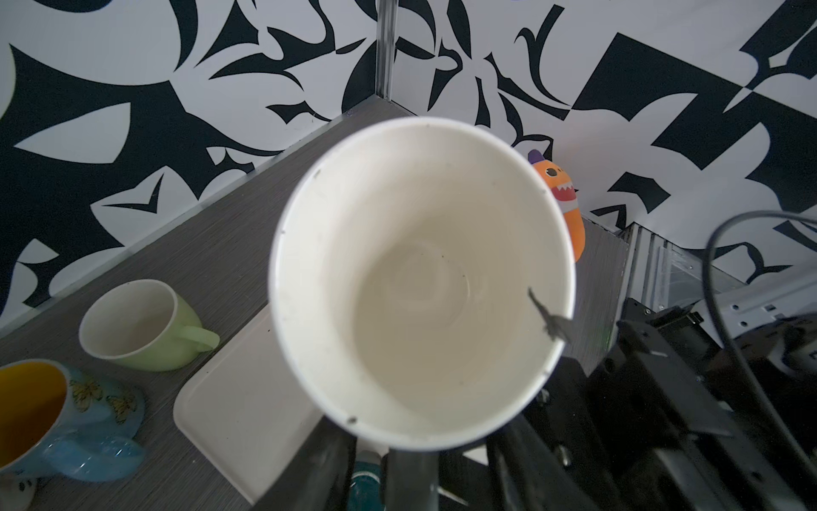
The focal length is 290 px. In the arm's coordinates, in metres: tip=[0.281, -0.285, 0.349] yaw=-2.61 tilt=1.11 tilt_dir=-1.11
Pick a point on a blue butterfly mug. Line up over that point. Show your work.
Blue butterfly mug: at (98, 409)
Going straight down, the gripper lands at: (381, 455)
Gap right in the picture ≈ -0.278 m
Gap up in the picture ≈ 0.034 m
Picture right, in the arm's axes = (cos(yaw), sin(yaw)) = (cos(-2.61), sin(-2.61)) = (-0.862, -0.507)
Picture up, in the arm's axes = (-sin(yaw), cos(yaw)) = (0.507, -0.862)
Move = gap right × picture right + gap up × picture up = -0.278 × (-0.862, -0.507) + 0.034 × (0.507, -0.862) = (0.257, 0.112) m
Goal = tip + move = (0.281, -0.285) + (0.257, 0.112) = (0.538, -0.173) m
Length of the move = √(0.257² + 0.112²) = 0.280 m
Lined up to begin with (within 0.02 m)? 0.280 ≥ 0.02, so no
